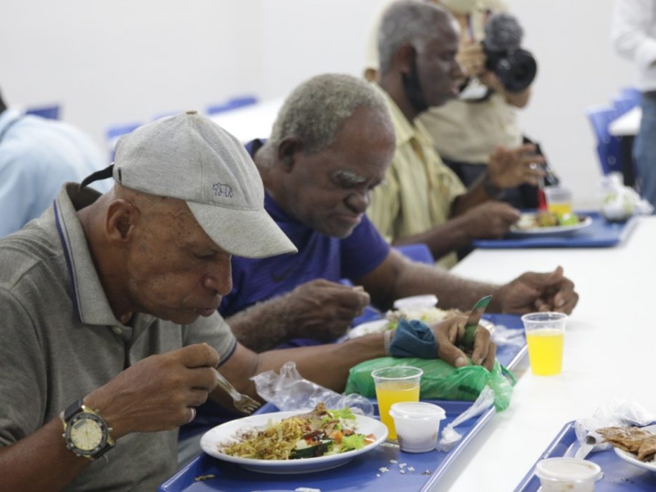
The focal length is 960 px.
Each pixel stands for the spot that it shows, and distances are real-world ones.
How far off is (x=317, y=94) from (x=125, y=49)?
559cm

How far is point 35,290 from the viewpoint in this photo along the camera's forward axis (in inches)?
56.9

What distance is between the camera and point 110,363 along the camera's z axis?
1587 mm

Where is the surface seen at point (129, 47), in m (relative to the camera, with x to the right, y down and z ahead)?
(-1.56, -1.56, 7.53)

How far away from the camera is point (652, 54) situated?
181 inches

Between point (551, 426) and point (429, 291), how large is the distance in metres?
1.04

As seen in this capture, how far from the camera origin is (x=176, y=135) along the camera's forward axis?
4.72 ft

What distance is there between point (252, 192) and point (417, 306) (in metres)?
1.06

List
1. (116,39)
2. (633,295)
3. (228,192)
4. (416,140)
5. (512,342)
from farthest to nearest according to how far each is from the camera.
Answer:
(116,39) → (416,140) → (633,295) → (512,342) → (228,192)

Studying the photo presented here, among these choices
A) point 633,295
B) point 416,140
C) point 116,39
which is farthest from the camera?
point 116,39

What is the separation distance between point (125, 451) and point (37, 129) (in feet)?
7.17

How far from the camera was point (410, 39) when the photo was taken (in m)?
3.41

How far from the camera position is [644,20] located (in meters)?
4.71

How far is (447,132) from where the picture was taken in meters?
3.96

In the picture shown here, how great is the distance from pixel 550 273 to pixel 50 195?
1.90 metres

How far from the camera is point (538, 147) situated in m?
4.18

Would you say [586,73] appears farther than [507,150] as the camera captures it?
Yes

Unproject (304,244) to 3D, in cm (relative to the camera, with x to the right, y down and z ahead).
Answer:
(-6, 0, 244)

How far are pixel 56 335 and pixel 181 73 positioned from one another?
22.4 feet

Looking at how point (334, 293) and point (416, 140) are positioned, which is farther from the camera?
point (416, 140)

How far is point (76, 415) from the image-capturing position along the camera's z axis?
52.6 inches

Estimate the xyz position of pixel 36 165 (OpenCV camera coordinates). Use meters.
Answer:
(-1.03, -0.29, 3.40)

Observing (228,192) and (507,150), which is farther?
(507,150)
